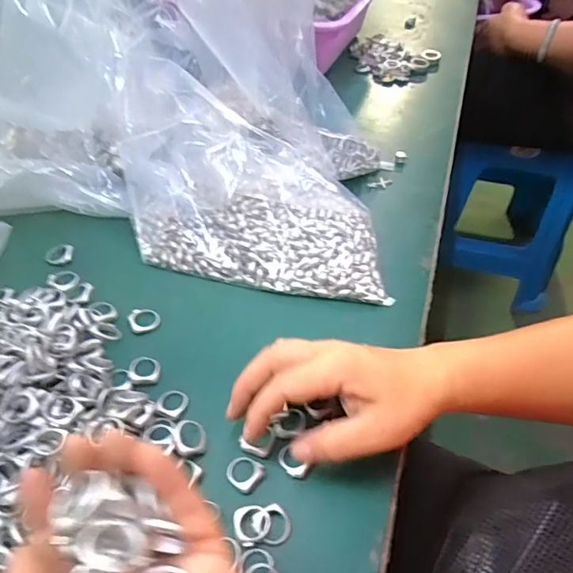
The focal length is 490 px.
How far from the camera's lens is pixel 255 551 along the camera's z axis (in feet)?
0.939

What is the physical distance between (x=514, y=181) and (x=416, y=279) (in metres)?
1.094

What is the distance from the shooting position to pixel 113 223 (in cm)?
47.3

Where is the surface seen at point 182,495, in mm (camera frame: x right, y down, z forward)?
(-42, 85, 198)

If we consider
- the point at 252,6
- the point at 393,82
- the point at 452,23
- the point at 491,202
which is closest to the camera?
the point at 252,6

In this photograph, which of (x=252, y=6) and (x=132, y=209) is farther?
(x=132, y=209)

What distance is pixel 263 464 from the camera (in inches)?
12.63

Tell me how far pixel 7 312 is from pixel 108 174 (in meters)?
0.176

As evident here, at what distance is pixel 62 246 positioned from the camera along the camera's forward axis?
0.453 metres

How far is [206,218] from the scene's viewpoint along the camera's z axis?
450 millimetres

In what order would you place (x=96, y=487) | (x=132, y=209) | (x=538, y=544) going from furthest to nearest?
(x=132, y=209), (x=538, y=544), (x=96, y=487)

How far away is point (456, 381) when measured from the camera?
30.2 cm

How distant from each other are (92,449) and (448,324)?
4.027 ft

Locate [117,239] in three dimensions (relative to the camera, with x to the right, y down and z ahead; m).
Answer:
(-0.159, -0.044, 0.458)

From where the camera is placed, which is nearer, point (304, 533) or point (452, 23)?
point (304, 533)

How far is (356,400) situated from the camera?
0.973 ft

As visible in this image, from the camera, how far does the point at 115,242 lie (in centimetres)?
45.5

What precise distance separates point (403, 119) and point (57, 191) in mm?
398

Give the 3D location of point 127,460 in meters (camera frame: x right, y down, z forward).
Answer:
(-0.065, 0.071, 0.198)

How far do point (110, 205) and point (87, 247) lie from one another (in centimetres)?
5.1

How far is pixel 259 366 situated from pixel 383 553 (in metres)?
0.134

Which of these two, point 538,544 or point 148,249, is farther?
point 148,249

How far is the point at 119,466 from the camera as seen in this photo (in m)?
0.197
